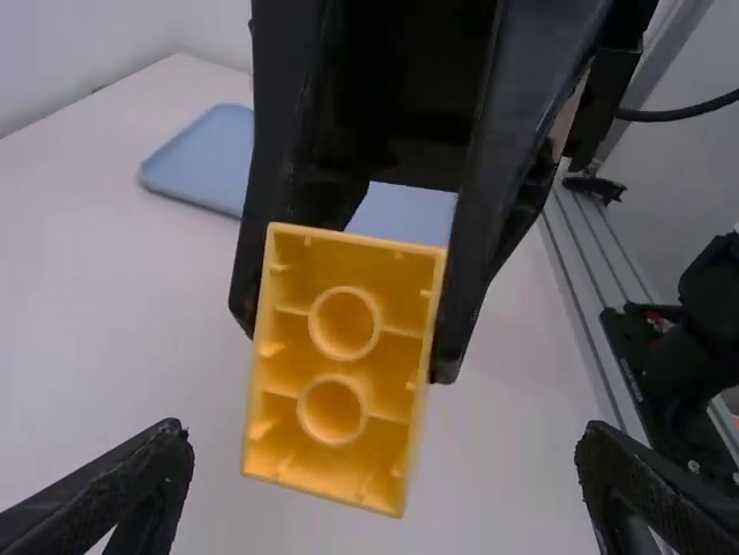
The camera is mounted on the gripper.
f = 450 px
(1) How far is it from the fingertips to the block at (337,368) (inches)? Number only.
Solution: 1
